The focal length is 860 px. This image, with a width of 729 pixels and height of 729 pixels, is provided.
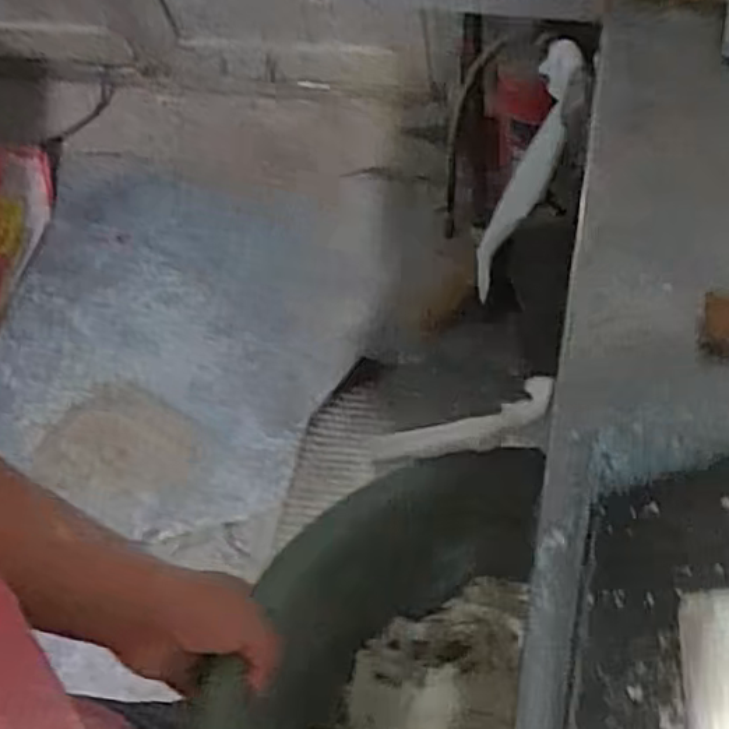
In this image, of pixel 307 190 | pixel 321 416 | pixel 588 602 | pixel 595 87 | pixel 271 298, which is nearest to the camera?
pixel 588 602

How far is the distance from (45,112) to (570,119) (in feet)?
4.784

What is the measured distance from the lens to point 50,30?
5.755 ft

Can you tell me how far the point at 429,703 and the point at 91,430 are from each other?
0.993m

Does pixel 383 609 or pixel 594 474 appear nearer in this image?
pixel 594 474

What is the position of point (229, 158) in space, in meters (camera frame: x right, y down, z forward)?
(-0.269, -0.421, 1.865)

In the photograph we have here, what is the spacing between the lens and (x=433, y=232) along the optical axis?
1.673m

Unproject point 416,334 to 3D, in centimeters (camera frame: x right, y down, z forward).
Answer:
(9.3, -5.0, 148.9)

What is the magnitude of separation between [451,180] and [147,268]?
1.946 ft

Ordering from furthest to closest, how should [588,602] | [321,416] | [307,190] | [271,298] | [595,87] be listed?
[307,190] > [271,298] > [321,416] > [595,87] > [588,602]

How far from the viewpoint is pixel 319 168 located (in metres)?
1.771

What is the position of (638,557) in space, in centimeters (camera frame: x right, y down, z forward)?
(15.2, 10.7, 45.7)

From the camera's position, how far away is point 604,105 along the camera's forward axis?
0.693 metres

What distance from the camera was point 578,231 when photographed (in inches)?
27.65

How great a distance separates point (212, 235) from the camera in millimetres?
1713

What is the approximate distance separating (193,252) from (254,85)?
0.335m

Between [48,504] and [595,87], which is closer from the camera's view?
[48,504]

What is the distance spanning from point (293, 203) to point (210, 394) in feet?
1.545

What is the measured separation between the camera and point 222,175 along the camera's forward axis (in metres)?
1.888

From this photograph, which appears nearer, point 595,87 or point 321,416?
point 595,87

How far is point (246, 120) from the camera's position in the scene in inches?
69.90

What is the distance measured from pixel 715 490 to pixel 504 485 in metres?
0.225

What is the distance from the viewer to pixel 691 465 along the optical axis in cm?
47.8
